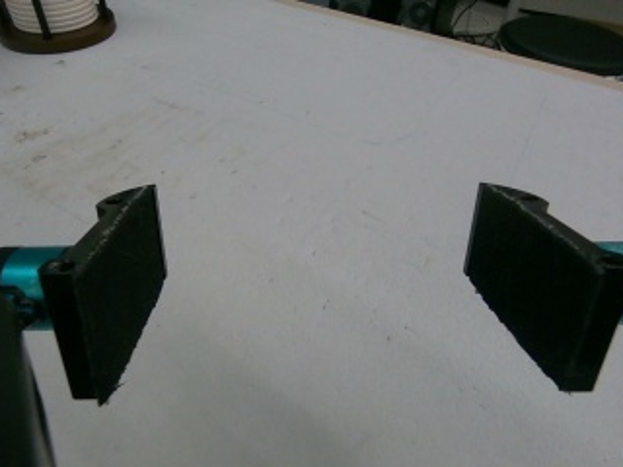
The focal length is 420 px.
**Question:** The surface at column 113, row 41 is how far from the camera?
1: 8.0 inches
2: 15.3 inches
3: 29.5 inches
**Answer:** 2: 15.3 inches

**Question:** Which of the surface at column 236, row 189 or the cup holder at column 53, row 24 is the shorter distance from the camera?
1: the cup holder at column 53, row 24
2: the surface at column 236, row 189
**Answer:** 2: the surface at column 236, row 189

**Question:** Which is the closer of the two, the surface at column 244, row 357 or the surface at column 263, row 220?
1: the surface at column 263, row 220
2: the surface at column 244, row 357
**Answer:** 2: the surface at column 244, row 357

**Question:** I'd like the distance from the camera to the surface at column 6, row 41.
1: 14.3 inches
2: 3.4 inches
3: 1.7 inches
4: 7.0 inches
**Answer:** 1: 14.3 inches

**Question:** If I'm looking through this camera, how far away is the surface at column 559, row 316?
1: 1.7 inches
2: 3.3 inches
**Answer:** 2: 3.3 inches

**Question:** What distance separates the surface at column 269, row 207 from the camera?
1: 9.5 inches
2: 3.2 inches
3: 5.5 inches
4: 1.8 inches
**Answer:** 1: 9.5 inches

